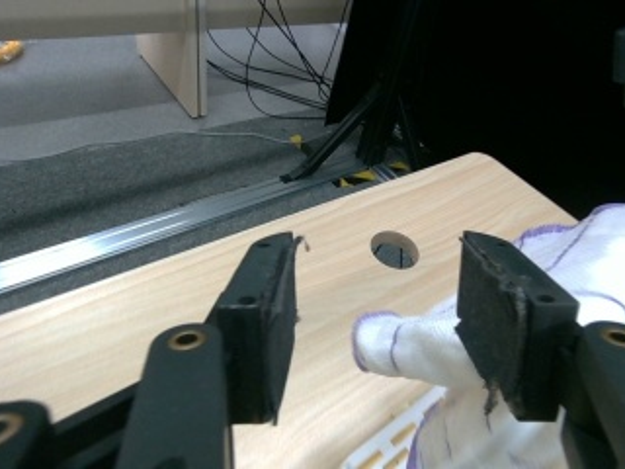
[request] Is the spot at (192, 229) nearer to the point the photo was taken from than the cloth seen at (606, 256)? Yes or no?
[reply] no
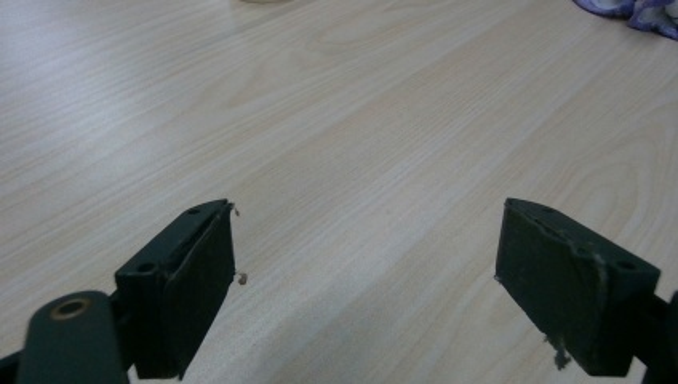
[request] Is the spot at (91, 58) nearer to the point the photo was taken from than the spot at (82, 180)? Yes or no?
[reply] no
